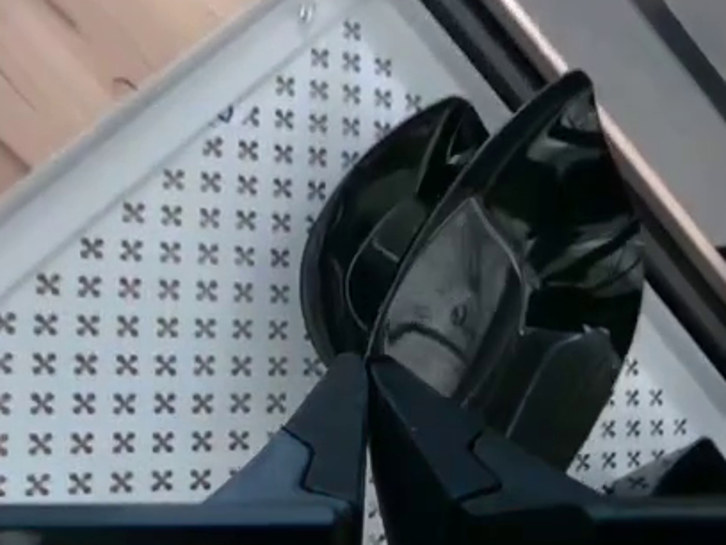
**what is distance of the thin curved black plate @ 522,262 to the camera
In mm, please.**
I'd estimate 158 millimeters.

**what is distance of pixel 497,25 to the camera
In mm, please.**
I'd estimate 199 millimeters.

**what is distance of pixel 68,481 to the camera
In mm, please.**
I'd estimate 157 millimeters.

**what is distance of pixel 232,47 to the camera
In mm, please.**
I'd estimate 183 millimeters.

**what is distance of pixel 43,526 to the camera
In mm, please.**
I'd estimate 32 millimeters.

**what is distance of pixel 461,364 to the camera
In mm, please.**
I'd estimate 152 millimeters.

